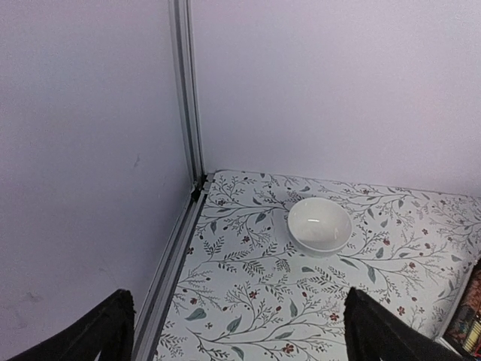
Are my finger tips less than 0.2 m off from the floral table cover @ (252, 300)?
=> nope
